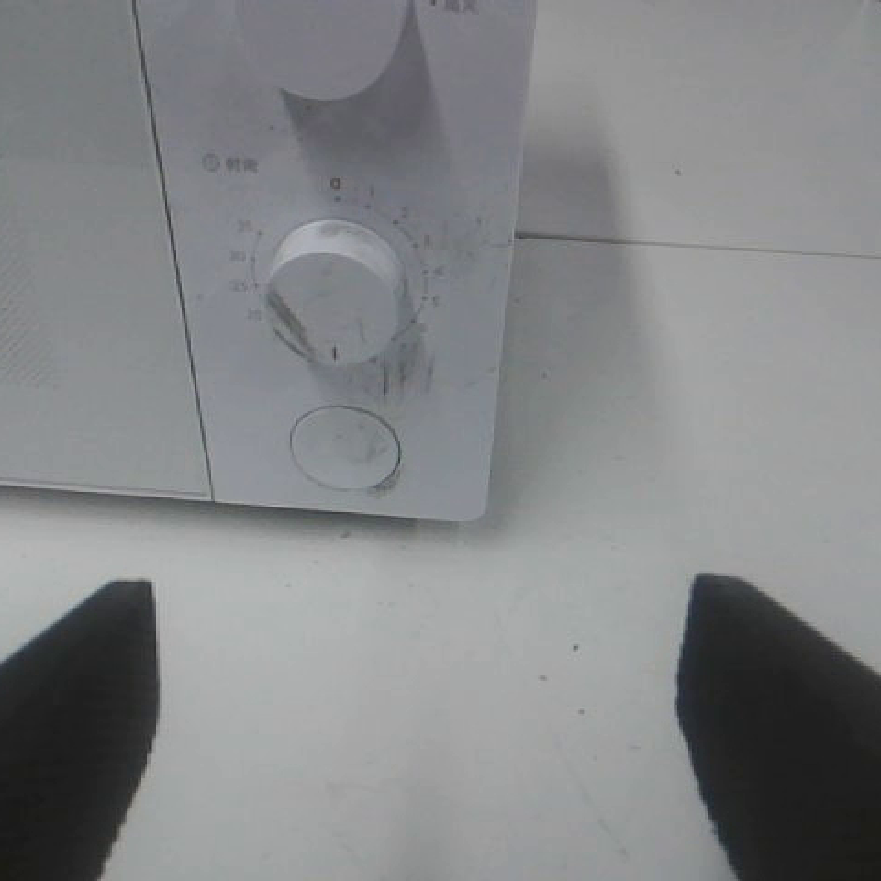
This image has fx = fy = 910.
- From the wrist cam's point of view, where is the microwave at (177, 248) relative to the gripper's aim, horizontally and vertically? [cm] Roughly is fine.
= left: 6, up: 2
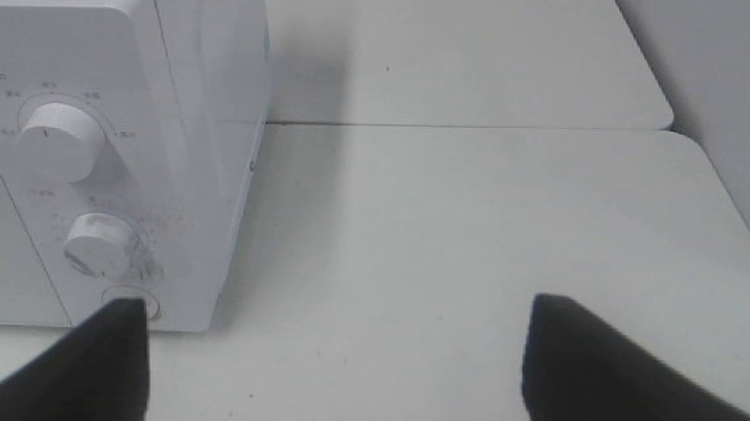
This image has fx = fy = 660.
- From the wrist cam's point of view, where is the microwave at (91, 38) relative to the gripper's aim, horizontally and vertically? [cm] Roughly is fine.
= left: 11, up: 2
